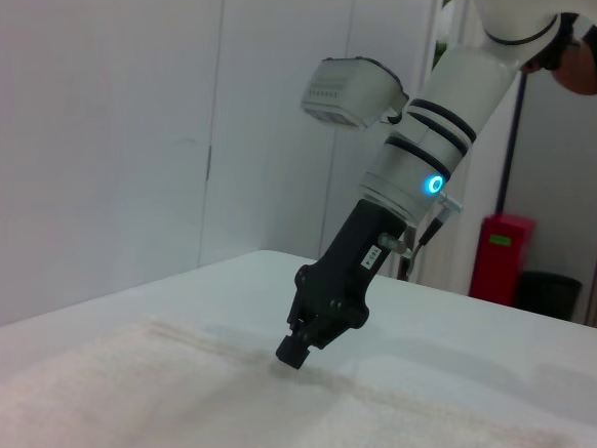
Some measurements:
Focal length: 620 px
<question>Find the towel and give the pixel.</question>
<answer>(170, 415)</answer>
<question>Checking: how far is the spot at pixel (574, 391) from my camera right now? Roughly is fine.</question>
<answer>56 centimetres</answer>
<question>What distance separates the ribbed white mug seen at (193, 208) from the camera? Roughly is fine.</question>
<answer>not found</answer>
<question>Locate a red bin with one point.</question>
<answer>(499, 256)</answer>
<question>How far is the spot at pixel (68, 299) located from the spot at pixel (276, 199)? Roughly is fine.</question>
<answer>41 centimetres</answer>
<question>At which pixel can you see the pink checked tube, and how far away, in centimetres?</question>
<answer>can't see any pink checked tube</answer>
